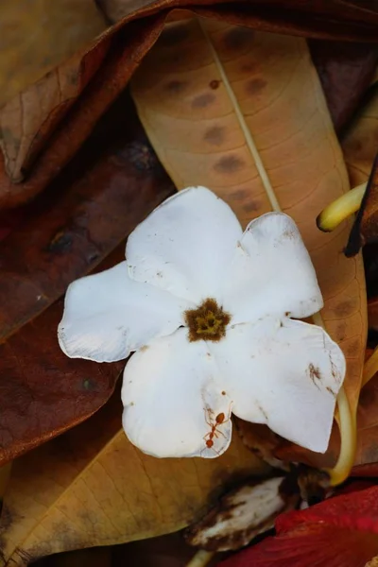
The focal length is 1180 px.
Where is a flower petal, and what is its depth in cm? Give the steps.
Position in the image: (283, 377)
Opposite edges: (231, 327), (331, 424)
Size in pixels = sqrt((331 - 231)^2 + (424 - 327)^2) = 139 px
Actual size: about 2.7 cm
Depth = focal length * actual size / size in pixels = 1180 * 2.7 / 139 = 22.9 cm
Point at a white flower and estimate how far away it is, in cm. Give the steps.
Position in the image: (209, 329)
Opposite edges: (121, 264), (331, 422)
Size in pixels = sqrt((331 - 121)^2 + (422 - 264)^2) = 263 px
Actual size: about 5.2 cm
Depth = focal length * actual size / size in pixels = 1180 * 5.2 / 263 = 23.3 cm
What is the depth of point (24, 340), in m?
0.249
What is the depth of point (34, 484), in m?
0.251
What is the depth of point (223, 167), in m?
0.247
